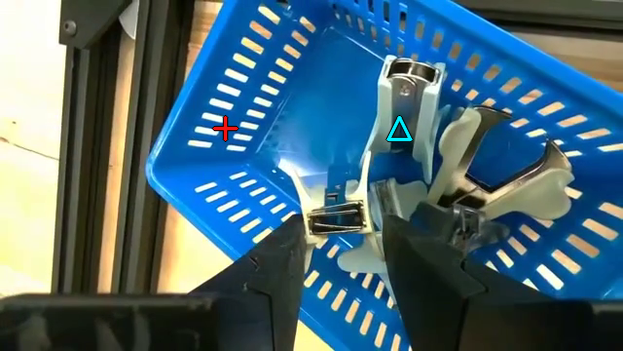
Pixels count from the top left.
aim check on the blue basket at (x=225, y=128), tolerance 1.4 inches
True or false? false
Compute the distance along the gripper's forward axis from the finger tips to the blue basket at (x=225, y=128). approximately 2.0 inches
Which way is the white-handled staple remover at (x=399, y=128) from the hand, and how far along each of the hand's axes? right by 0.9 inches, up by 1.3 inches, forward by 1.0 inches
